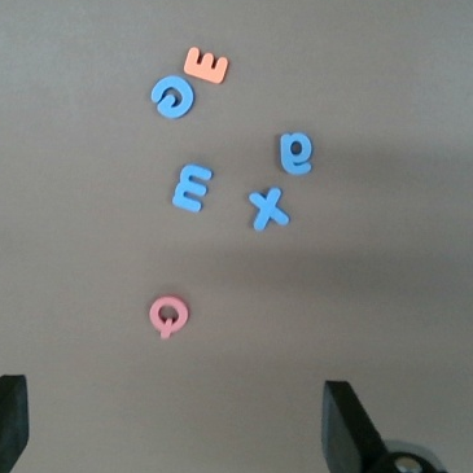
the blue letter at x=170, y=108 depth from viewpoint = 40 centimeters
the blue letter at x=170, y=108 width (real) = 3 centimeters
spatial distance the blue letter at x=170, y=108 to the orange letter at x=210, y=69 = 4 centimeters
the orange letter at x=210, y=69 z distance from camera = 39 centimeters
